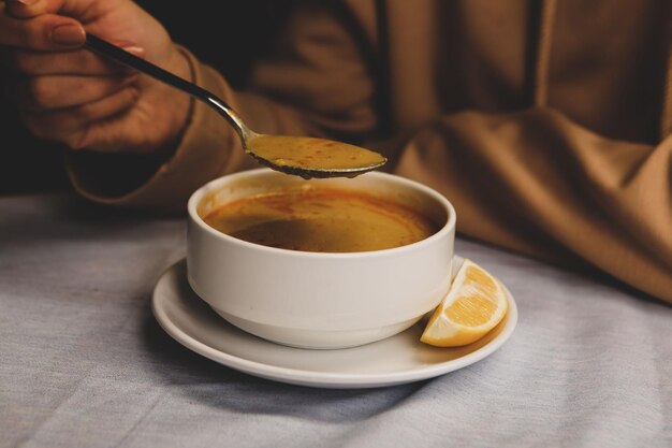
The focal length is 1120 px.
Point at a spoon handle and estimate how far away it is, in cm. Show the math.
Location: (169, 81)
Edges: (87, 35), (252, 132)
Apparent size = sqrt((252 - 87)^2 + (132 - 35)^2) = 191 px
Physical size: about 9.0 cm
Distance = focal length * physical size / apparent size = 1120 * 9.0 / 191 = 52.8 cm
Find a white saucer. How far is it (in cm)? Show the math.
Location: (310, 363)
Edges: (159, 321), (494, 350)
Apparent size = sqrt((494 - 159)^2 + (350 - 321)^2) = 336 px
Physical size: about 13.7 cm
Distance = focal length * physical size / apparent size = 1120 * 13.7 / 336 = 45.7 cm
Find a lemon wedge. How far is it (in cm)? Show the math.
Location: (467, 308)
Edges: (435, 345), (494, 277)
Apparent size = sqrt((494 - 435)^2 + (345 - 277)^2) = 90 px
Physical size: about 3.8 cm
Distance = focal length * physical size / apparent size = 1120 * 3.8 / 90 = 47.3 cm
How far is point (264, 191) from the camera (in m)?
0.54
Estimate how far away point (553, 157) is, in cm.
59.1
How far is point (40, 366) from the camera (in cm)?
46.1
